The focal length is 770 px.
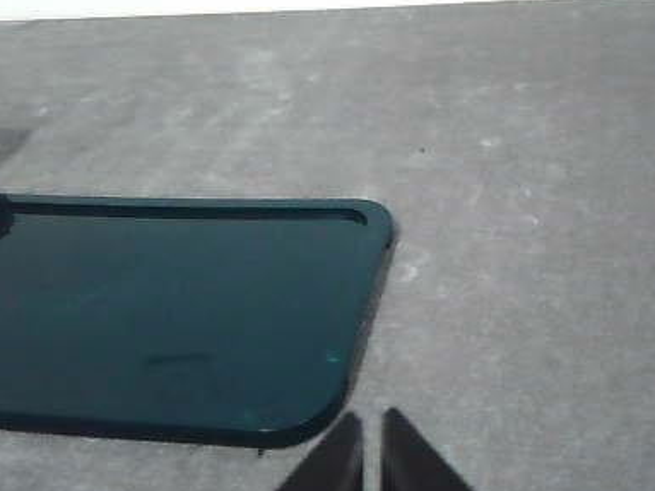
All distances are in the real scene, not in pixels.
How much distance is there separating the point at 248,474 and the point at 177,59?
461 mm

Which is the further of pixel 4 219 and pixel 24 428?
pixel 4 219

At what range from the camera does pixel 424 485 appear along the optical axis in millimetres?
94

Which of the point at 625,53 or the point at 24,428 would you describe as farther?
the point at 625,53

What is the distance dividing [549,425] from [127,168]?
12.51 inches

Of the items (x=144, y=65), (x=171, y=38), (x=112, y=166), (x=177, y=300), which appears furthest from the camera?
(x=171, y=38)

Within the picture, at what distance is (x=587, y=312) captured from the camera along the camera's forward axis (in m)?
0.319

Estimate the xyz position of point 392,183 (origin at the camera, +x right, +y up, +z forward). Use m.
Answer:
(0.036, 0.035, 0.431)

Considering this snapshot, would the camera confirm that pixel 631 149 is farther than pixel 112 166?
No

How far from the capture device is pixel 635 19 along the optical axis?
0.607m

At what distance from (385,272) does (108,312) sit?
5.02 inches

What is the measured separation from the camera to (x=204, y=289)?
360 mm

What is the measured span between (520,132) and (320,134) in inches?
4.96

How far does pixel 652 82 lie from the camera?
1.646 feet

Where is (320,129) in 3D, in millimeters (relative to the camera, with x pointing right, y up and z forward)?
(-4, 76, 504)

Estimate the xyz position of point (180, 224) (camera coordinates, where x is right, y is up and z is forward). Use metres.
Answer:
(-0.078, 0.011, 0.413)

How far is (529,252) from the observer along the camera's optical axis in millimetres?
360

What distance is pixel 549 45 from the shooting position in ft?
1.904

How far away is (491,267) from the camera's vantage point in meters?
0.353

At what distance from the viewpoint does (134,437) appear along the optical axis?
291mm

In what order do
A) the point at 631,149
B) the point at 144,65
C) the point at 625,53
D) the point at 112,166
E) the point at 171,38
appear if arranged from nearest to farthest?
the point at 631,149
the point at 112,166
the point at 625,53
the point at 144,65
the point at 171,38

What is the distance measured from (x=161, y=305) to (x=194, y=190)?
0.115 m

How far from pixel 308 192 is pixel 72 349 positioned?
15.8cm
